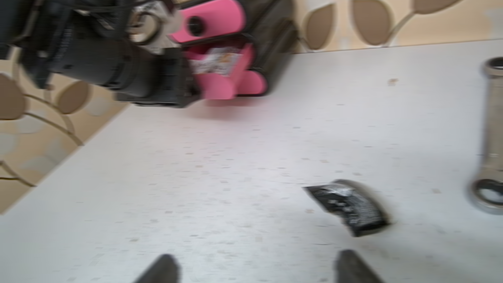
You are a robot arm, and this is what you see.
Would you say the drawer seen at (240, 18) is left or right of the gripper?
Left.
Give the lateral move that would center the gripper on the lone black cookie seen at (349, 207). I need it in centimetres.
Right: 9.6 cm.
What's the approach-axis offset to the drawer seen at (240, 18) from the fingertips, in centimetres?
34.0 cm.
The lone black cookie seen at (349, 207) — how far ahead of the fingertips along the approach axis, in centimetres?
10.8 cm.
